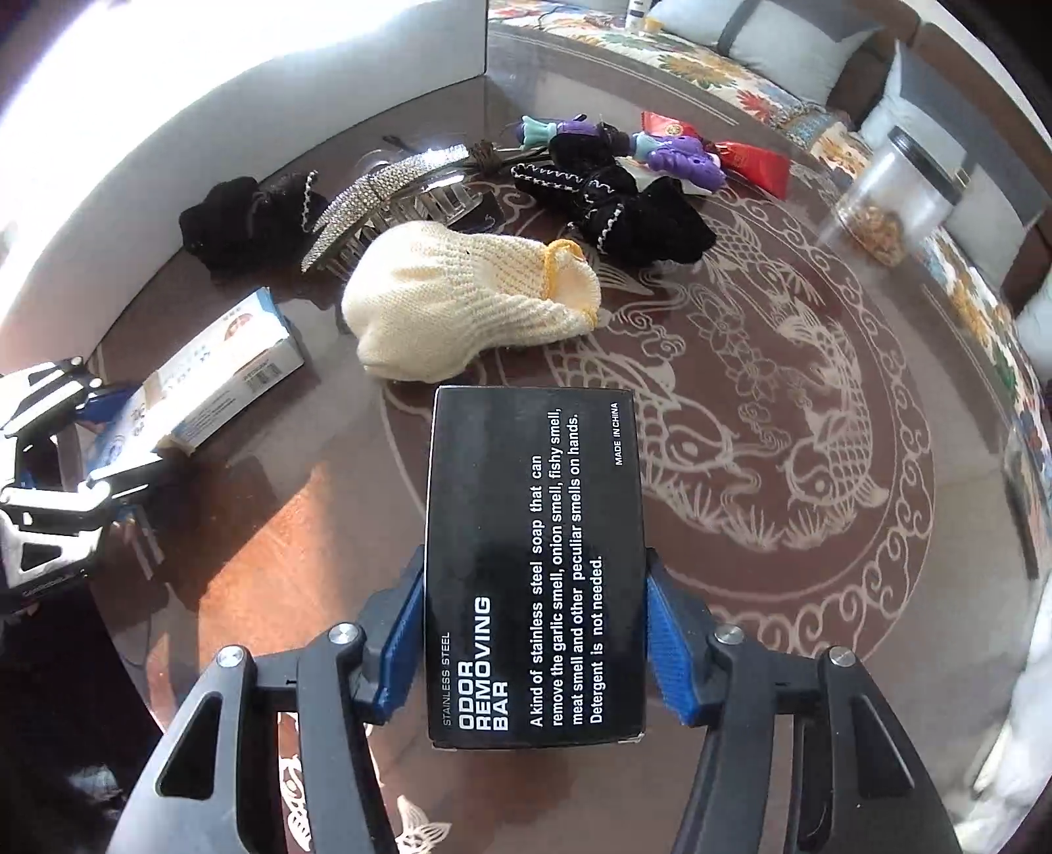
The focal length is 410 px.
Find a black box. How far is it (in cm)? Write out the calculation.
Position in the image: (533, 559)
Edges: (425, 567), (648, 570)
Size in pixels = √((648 − 425)² + (570 − 567)²) = 223 px
Physical size ≈ 5.5 cm
Depth = focal length × physical size / size in pixels = 410 × 5.5 / 223 = 10.1 cm
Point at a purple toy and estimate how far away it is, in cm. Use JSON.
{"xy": [678, 158], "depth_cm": 18.1}
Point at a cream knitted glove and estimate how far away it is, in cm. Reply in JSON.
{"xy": [461, 306], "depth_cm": 13.0}
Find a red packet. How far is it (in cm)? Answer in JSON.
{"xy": [750, 158], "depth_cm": 21.3}
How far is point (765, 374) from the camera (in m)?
0.178
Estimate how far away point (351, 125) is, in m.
0.224
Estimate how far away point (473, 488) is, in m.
0.099
